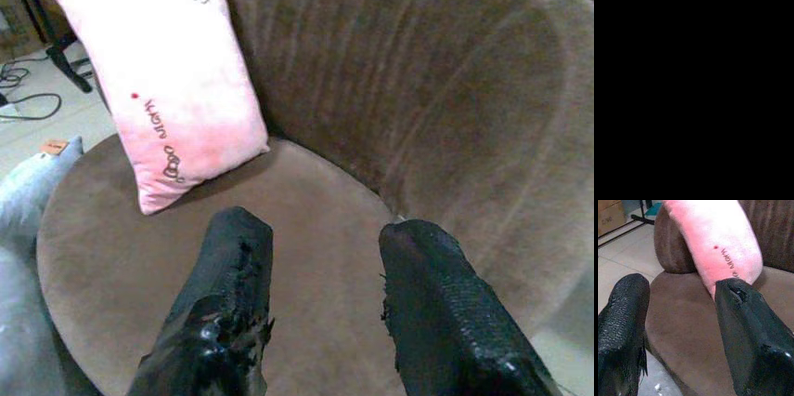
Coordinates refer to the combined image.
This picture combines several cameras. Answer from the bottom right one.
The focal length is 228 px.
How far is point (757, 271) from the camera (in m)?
0.658
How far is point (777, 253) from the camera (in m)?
0.761
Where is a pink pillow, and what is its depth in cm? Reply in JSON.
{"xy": [713, 230], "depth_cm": 59.8}
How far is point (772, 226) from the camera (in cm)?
74.1
